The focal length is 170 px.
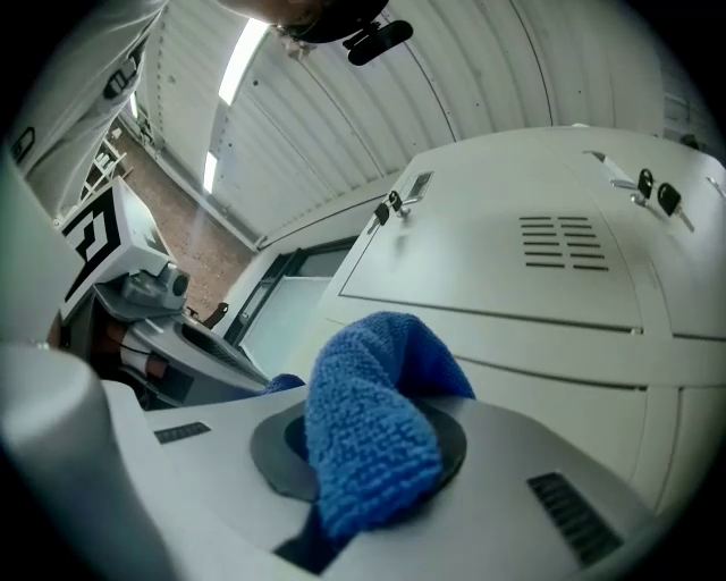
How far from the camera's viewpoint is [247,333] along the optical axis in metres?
2.45

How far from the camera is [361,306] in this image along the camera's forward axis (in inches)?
6.63

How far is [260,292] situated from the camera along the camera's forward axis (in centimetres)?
314.5

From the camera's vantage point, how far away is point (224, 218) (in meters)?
3.32

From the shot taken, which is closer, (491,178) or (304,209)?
(491,178)

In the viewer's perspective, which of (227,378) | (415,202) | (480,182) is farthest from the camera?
(415,202)

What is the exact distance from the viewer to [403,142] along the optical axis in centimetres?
121.4

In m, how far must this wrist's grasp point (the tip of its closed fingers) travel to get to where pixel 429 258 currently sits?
0.12

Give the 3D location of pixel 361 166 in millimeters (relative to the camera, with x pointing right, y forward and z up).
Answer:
(-40, 1592, 1322)

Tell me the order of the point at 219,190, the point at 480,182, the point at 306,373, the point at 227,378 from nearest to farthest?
the point at 227,378, the point at 306,373, the point at 480,182, the point at 219,190

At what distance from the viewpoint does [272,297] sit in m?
2.63

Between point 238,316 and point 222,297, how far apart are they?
3.125 feet

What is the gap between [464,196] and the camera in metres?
0.18

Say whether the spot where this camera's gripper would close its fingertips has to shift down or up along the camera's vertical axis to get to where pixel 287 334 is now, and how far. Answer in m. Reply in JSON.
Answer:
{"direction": "down", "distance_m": 0.431}

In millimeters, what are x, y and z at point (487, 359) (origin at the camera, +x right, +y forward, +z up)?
(72, 84, -40)

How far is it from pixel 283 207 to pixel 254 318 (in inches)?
78.83

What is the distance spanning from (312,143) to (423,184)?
2040 mm

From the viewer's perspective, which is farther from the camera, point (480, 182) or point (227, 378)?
point (480, 182)

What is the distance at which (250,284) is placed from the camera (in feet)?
10.94

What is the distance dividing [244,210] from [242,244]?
0.91 m

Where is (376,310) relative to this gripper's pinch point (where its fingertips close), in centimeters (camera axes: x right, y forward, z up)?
(1.7, 4.8, 3.5)

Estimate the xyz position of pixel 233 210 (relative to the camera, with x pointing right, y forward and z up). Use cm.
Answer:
(-332.6, 346.7, 201.7)

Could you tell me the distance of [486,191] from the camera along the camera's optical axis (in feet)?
0.54

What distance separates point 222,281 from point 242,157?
284.2 cm

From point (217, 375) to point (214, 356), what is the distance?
56 mm

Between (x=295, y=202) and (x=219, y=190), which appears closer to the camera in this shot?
(x=295, y=202)

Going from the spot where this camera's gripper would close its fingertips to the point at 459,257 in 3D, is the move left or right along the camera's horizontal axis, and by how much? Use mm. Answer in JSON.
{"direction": "right", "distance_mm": 89}
